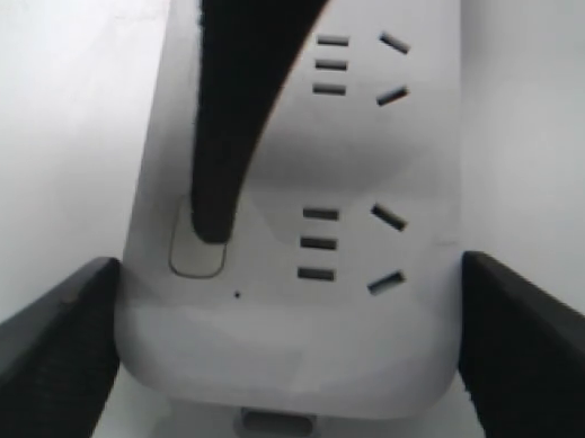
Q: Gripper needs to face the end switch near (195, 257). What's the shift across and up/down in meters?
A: 0.018 metres left; 0.020 metres up
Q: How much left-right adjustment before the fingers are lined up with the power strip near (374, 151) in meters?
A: 0.017 metres right
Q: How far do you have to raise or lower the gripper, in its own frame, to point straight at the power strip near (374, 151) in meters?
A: 0.037 metres up
